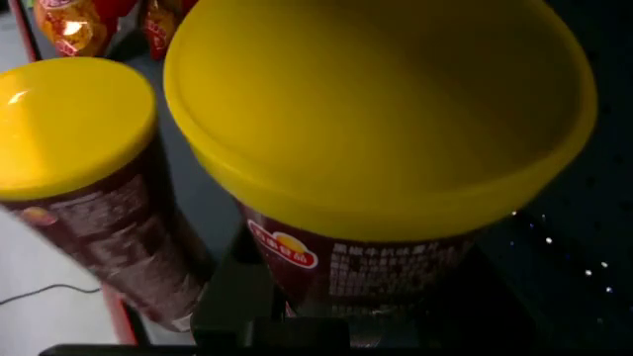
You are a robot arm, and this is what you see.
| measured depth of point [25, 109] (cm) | 16.0 |
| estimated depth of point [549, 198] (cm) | 20.1 |
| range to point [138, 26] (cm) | 49.6 |
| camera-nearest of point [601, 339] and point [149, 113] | point [149, 113] |
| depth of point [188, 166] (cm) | 34.7 |
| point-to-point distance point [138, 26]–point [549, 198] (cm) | 56.9 |
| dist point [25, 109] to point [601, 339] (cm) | 36.8 |
